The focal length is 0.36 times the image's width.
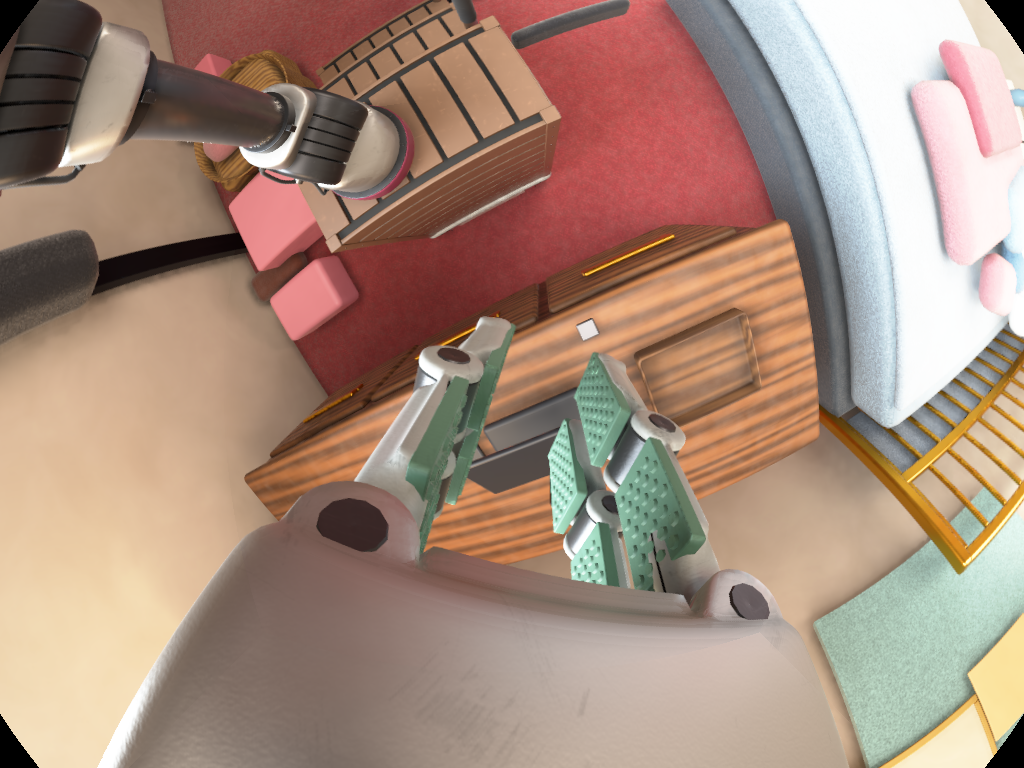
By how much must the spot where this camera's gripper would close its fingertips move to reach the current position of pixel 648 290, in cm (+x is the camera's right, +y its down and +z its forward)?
(24.5, -18.4, 50.3)

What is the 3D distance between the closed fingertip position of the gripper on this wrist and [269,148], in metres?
0.429

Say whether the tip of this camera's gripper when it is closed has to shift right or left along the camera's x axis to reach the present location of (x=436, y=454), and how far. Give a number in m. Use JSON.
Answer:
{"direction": "left", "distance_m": 0.019}

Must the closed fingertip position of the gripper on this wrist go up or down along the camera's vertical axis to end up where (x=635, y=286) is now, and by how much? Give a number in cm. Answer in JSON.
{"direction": "up", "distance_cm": 19.1}

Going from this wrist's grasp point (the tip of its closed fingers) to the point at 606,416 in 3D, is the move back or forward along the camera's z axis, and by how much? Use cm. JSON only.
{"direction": "back", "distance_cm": 2.7}

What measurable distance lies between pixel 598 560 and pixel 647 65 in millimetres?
1736

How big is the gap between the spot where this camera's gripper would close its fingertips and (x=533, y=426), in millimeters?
614

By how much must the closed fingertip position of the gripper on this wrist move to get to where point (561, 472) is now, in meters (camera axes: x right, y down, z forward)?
(0.010, 0.020, -0.002)

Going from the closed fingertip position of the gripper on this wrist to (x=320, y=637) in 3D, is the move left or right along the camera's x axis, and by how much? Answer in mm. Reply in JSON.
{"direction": "left", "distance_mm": 23}

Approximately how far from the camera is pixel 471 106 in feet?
1.675

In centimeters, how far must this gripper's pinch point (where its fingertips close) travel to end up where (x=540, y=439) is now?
40.1

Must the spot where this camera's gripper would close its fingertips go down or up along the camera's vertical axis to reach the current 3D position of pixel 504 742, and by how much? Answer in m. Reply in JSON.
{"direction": "down", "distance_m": 0.016}

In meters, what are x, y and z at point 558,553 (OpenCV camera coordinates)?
(0.264, 0.963, 1.925)

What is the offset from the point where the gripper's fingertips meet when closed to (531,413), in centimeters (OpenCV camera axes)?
(3.1, 4.7, 59.7)

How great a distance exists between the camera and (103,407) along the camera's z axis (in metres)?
0.631

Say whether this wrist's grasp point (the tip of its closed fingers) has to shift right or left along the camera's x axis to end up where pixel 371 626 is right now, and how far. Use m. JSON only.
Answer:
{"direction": "left", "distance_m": 0.019}

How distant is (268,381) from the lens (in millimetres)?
1411

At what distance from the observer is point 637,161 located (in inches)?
48.17

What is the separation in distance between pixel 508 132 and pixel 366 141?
0.244 m

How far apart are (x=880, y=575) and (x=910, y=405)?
71.3 cm
